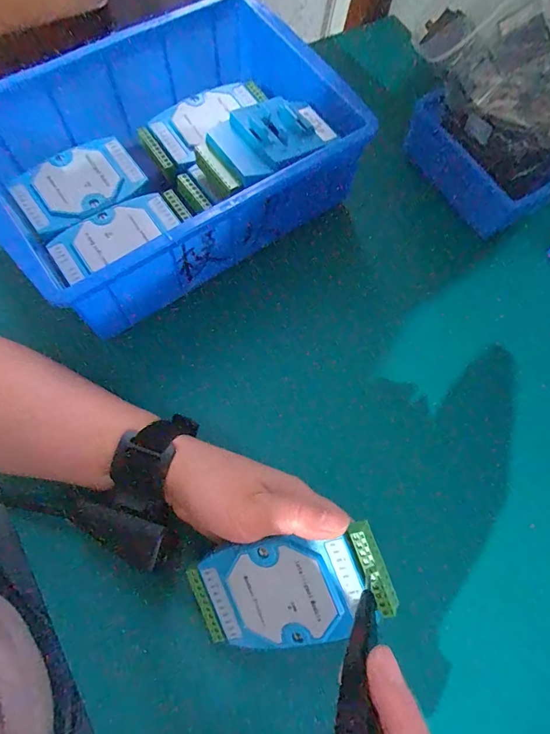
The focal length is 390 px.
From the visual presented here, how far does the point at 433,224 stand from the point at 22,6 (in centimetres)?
67.8

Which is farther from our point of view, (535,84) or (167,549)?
(535,84)

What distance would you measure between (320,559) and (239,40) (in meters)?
0.51

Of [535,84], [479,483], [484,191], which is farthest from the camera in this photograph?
[479,483]

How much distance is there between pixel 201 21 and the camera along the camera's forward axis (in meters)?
0.39

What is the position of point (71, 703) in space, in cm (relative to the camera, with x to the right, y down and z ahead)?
(-20.0, 33.2, 36.2)

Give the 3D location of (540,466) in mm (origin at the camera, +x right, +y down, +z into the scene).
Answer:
(280, 107, 401)

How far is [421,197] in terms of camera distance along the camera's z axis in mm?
395

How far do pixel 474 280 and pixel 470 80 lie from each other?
0.568 ft

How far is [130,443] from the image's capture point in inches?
9.84

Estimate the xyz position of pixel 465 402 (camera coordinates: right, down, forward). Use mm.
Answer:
(214, 41, 434)

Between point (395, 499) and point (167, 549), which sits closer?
point (167, 549)

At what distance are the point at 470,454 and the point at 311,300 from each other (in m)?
0.25

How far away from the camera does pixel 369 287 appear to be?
1.439ft

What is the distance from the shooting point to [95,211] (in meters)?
0.34

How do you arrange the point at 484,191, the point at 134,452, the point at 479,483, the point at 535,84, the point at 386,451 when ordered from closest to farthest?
the point at 134,452, the point at 535,84, the point at 484,191, the point at 479,483, the point at 386,451

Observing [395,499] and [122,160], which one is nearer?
[122,160]

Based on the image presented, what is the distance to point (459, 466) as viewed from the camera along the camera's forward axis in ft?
1.42

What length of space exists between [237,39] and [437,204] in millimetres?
273

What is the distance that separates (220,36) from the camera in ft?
1.39

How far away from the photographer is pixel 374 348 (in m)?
0.47

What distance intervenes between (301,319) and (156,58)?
28.2cm

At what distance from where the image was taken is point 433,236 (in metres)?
0.41
